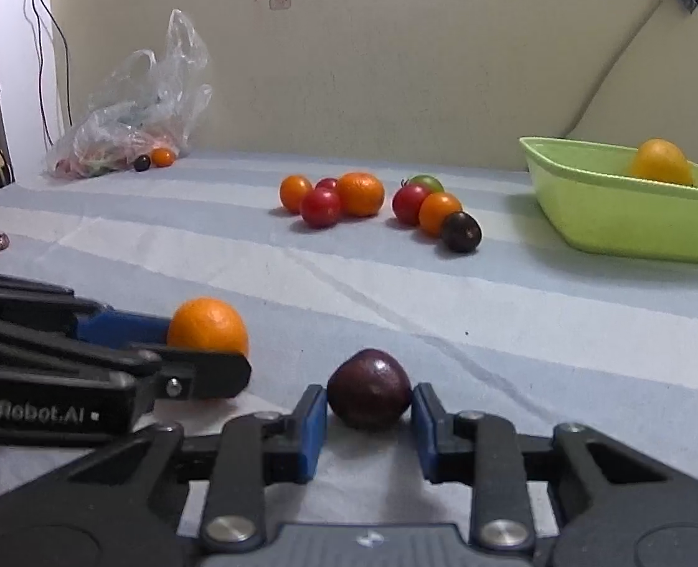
Is point (x=175, y=303) set back farther from the camera than point (x=571, y=441)? Answer yes or no.
Answer: yes
Is point (x=477, y=312) set back farther from the camera than point (x=192, y=165)? Answer yes or no.
Answer: no
How far does the camera sit from point (x=282, y=346)? Use mm.
Answer: 207 mm
I want to know how far point (x=457, y=299) is from the camera. Use mm.
Answer: 231 mm
